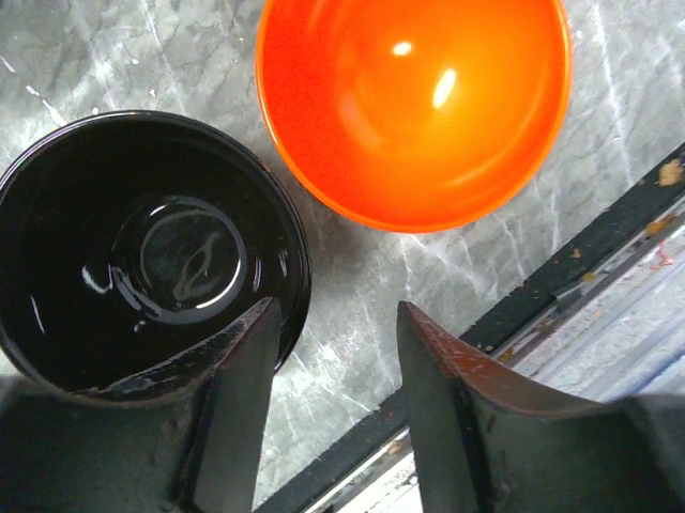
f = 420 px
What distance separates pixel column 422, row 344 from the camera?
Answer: 11.0 centimeters
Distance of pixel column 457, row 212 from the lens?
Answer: 16.0 centimeters
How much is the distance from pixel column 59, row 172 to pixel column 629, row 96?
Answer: 26.1 centimeters
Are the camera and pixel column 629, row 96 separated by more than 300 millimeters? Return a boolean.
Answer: false
